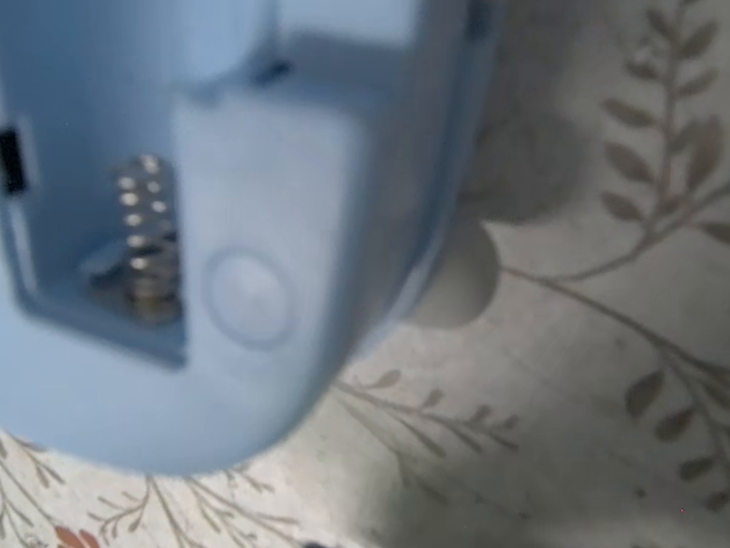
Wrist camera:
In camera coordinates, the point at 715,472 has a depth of 79 millimetres.
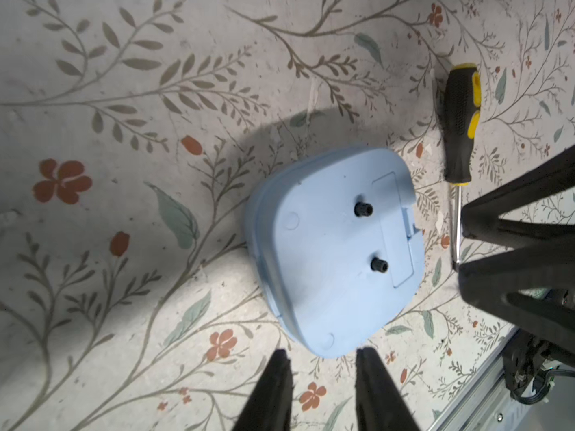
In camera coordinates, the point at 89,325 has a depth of 122 millimetres.
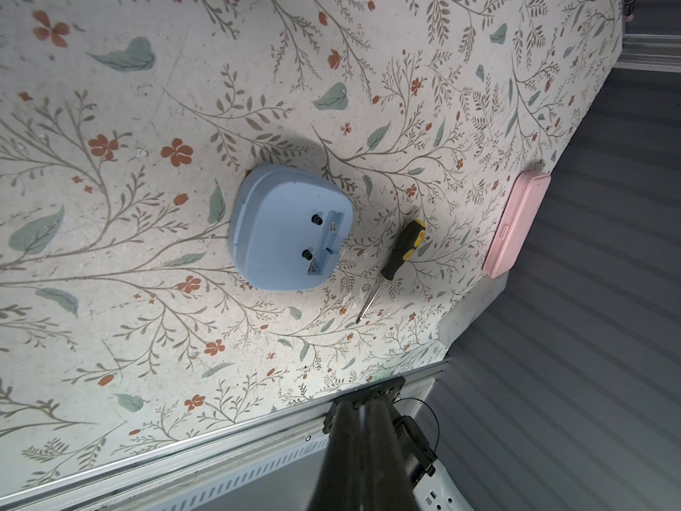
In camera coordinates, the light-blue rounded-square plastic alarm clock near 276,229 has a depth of 210 millimetres.
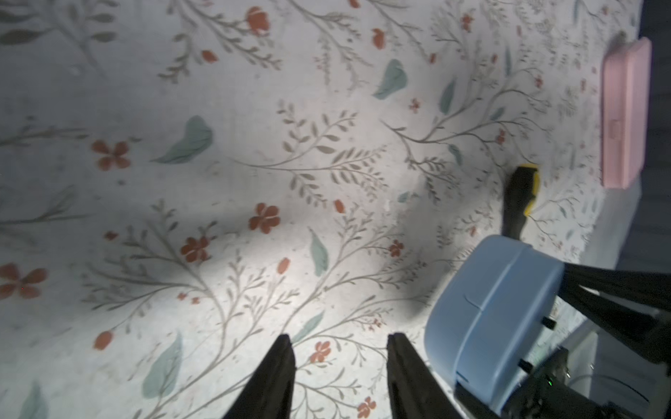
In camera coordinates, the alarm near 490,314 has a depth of 124 millimetres.
